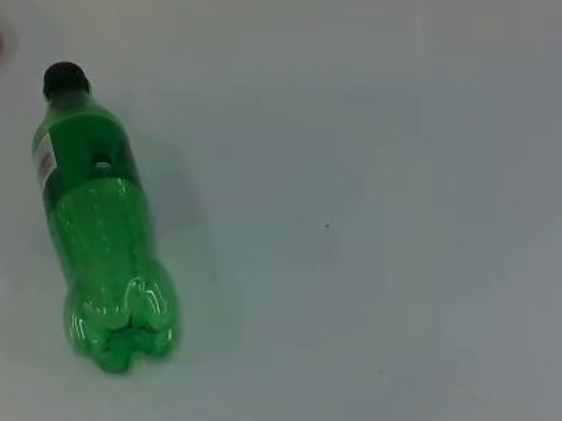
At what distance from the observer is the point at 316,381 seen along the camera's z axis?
0.45 m

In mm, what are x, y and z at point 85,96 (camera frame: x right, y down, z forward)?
(-127, -74, 557)

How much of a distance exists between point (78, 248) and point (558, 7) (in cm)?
44.4

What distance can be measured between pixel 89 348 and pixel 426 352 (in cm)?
18.2

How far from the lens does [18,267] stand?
511 mm

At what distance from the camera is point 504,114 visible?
0.61 meters

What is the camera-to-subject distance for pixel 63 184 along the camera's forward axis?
1.580 ft

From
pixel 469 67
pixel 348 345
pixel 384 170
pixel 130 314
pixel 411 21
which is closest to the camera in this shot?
pixel 130 314

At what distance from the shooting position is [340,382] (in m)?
0.45

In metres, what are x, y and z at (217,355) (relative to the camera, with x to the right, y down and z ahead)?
(-0.035, 0.080, 0.464)

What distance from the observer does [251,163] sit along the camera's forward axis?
0.58 meters

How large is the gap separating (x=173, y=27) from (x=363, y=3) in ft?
0.51

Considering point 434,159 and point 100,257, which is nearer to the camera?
point 100,257

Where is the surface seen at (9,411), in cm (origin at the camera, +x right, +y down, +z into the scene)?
(-14.4, 10.7, 44.0)

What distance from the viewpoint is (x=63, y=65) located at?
0.58 metres

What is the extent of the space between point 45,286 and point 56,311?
0.02 meters

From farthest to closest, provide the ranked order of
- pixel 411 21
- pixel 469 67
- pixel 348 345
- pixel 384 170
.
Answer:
pixel 411 21
pixel 469 67
pixel 384 170
pixel 348 345

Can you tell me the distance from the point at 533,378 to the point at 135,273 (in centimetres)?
21.8

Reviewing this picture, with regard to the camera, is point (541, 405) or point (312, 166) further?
point (312, 166)

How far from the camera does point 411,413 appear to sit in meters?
0.44

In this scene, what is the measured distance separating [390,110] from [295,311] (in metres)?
0.19

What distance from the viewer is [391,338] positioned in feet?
1.54

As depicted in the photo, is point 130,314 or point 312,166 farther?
point 312,166
